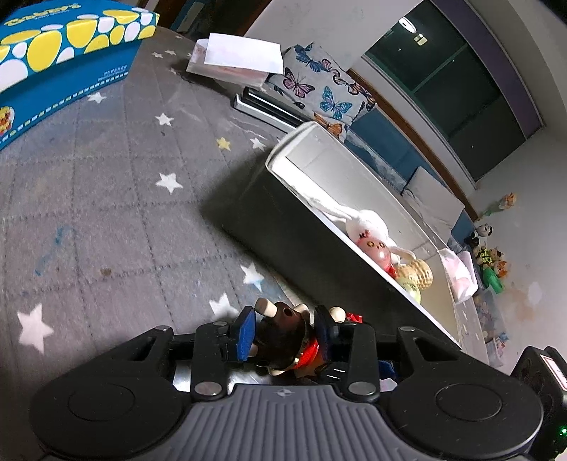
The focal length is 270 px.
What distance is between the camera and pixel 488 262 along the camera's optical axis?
1.938m

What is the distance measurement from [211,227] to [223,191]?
0.050m

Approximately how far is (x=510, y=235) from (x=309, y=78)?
2.298 m

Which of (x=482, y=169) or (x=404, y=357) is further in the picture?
(x=482, y=169)

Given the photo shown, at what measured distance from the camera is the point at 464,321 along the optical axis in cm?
52.6

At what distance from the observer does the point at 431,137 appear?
2.201 metres

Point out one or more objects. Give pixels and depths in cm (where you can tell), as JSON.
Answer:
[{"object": "grey container", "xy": [283, 220], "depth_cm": 19.2}, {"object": "white tissue pack", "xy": [234, 60], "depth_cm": 31.1}, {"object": "blue-and-yellow box", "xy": [63, 63]}]

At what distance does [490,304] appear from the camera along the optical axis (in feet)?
5.199

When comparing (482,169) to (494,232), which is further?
(482,169)

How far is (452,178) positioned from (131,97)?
2.832 meters

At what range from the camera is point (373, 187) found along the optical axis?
1.145ft

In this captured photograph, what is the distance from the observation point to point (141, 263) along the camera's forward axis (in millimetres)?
158

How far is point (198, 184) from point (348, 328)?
0.186m

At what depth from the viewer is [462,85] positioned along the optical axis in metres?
1.892

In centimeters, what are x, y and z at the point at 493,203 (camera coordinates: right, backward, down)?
(228.5, -220.4, -50.5)

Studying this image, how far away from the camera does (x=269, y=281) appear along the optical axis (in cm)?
22.2

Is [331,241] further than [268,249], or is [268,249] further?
[268,249]

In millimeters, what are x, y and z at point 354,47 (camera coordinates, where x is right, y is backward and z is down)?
(504, -1465, -1479)
